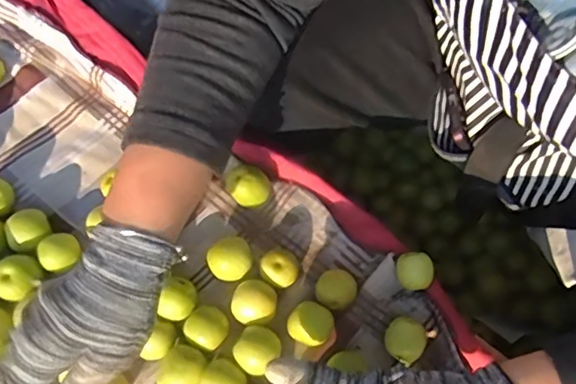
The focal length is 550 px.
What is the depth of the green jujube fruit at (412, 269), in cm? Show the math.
Opposite edges: (414, 251), (414, 290)
Real span ≈ 3.2 cm
Apparent span = 290 - 251 = 39 px
Depth = focal length · real span / apparent span = 550 · 3.2 / 39 = 45.1 cm
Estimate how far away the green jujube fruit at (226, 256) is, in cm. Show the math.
Opposite edges: (205, 259), (253, 259)
Real span ≈ 3.8 cm
Apparent span = 253 - 205 = 48 px
Depth = focal length · real span / apparent span = 550 · 3.8 / 48 = 43.5 cm
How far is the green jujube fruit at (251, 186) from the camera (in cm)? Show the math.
Opposite edges: (225, 185), (271, 186)
Real span ≈ 3.9 cm
Apparent span = √((271 - 225)² + (186 - 185)²) = 46 px
Depth = focal length · real span / apparent span = 550 · 3.9 / 46 = 46.6 cm
